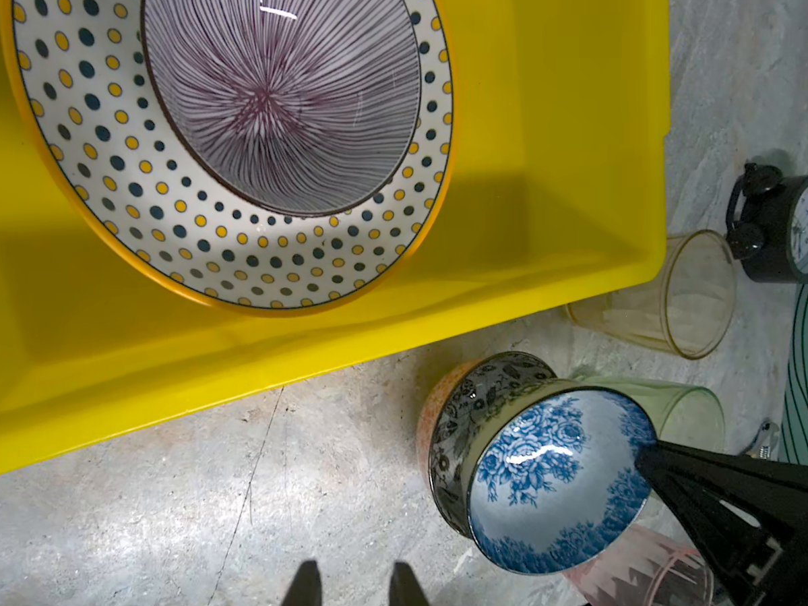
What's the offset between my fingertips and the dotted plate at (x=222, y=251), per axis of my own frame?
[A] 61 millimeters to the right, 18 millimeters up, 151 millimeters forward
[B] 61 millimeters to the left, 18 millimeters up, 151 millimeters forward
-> B
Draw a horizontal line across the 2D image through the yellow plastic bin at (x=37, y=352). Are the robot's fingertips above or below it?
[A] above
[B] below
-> B
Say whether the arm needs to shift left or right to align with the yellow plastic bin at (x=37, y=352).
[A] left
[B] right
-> A
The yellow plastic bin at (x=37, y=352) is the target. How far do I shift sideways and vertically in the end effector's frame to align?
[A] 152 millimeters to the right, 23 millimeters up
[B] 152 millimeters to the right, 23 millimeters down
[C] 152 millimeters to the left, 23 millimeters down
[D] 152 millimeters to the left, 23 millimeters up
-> C
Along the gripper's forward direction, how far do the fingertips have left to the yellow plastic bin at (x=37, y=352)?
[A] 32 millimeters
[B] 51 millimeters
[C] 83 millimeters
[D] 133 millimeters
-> D
